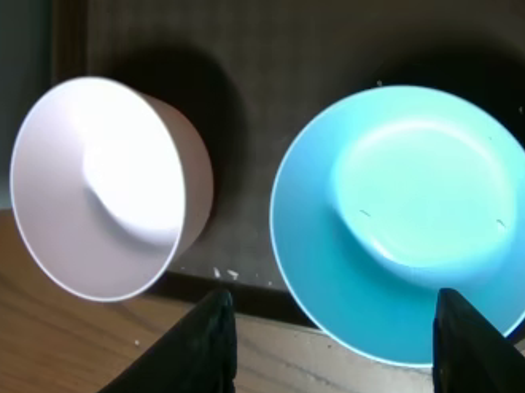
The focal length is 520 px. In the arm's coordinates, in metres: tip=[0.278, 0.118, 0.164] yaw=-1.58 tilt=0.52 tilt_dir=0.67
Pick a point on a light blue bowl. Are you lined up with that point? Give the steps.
Light blue bowl: pixel (408, 212)
Going straight down, the gripper lands at: (444, 205)
Error right in the picture ≈ -0.018 m
Error up in the picture ≈ -0.004 m
Picture right, in the arm's axes = (cos(yaw), sin(yaw)) = (cos(-1.58), sin(-1.58)) = (-0.009, -1.000)
Picture up, in the arm's axes = (-sin(yaw), cos(yaw)) = (1.000, -0.009)
Move = error right × picture right + error up × picture up = -0.018 × (-0.009, -1.000) + (-0.004) × (1.000, -0.009) = (-0.004, 0.018) m
Target = tip + move = (0.278, 0.118) + (-0.004, 0.018) = (0.274, 0.136) m
Distance to move = √((-0.004)² + 0.018²) = 0.018 m
Lined up (within 0.02 m)? 0.018 < 0.02, so yes
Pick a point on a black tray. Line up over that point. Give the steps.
Black tray: pixel (248, 34)
Going straight down, the gripper lands at: (444, 205)
Error right in the picture ≈ -0.109 m
Error up in the picture ≈ 0.089 m
Picture right, in the arm's axes = (cos(yaw), sin(yaw)) = (cos(-1.58), sin(-1.58)) = (-0.009, -1.000)
Picture up, in the arm's axes = (-sin(yaw), cos(yaw)) = (1.000, -0.009)
Move = error right × picture right + error up × picture up = -0.109 × (-0.009, -1.000) + 0.089 × (1.000, -0.009) = (0.090, 0.108) m
Target = tip + move = (0.278, 0.118) + (0.090, 0.108) = (0.368, 0.226) m
Distance to move = √(0.090² + 0.108²) = 0.141 m
Lined up before the move (within 0.02 m)? 0.141 ≥ 0.02, so no
